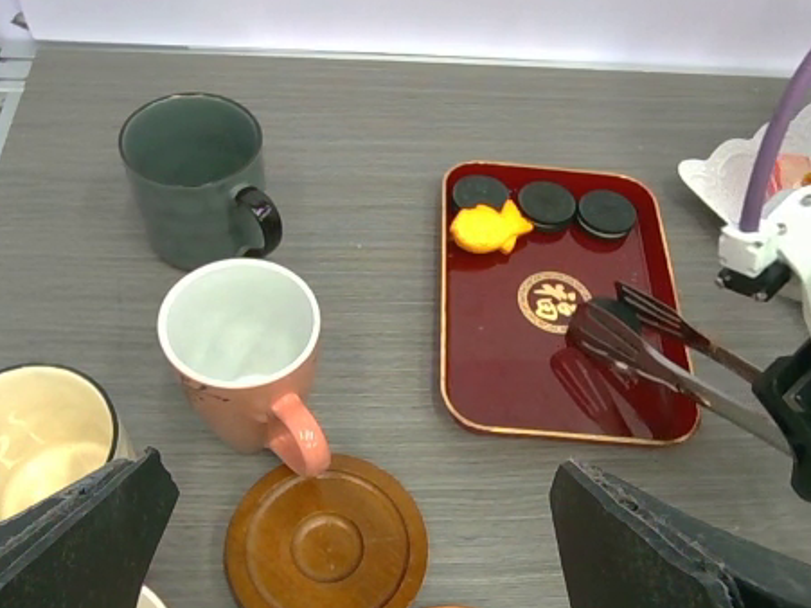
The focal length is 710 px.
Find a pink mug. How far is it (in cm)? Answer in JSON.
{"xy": [238, 322], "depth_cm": 40.6}
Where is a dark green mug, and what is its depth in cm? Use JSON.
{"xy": [189, 146], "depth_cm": 48.8}
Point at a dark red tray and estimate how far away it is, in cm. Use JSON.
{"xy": [506, 355], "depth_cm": 47.8}
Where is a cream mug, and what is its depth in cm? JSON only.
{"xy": [31, 427], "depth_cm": 37.6}
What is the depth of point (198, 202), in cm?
43.8
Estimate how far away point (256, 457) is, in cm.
42.9
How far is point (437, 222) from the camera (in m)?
0.54
